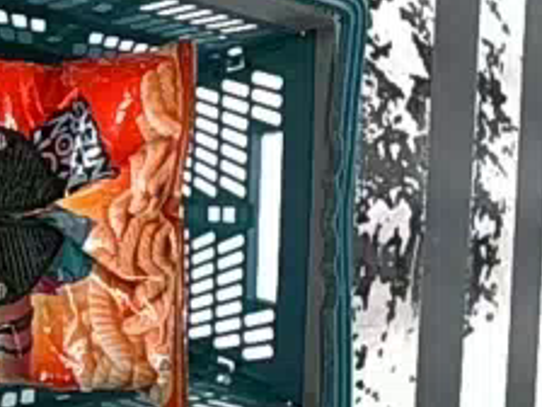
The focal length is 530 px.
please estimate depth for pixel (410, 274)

Depth: 190.5 cm.

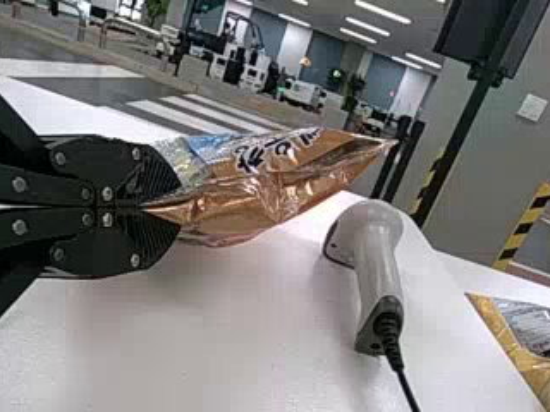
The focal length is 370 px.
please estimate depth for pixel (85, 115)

Depth: 60.6 cm.

